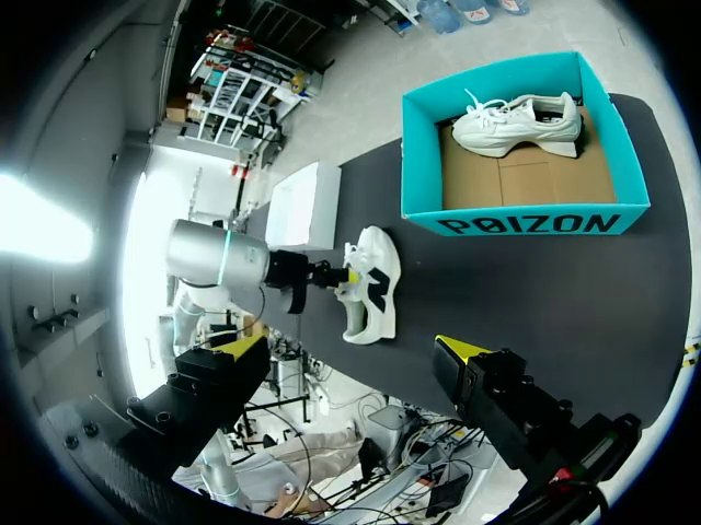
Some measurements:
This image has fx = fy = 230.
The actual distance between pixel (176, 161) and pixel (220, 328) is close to 3.57 m.
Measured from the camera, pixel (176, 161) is 3.47 m away.
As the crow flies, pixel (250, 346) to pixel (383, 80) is 2.50 m.
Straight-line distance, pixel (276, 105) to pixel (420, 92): 4.37 m.
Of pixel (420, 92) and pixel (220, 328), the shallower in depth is pixel (420, 92).
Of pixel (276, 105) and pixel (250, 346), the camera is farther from pixel (276, 105).
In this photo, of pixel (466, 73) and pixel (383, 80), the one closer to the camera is pixel (466, 73).
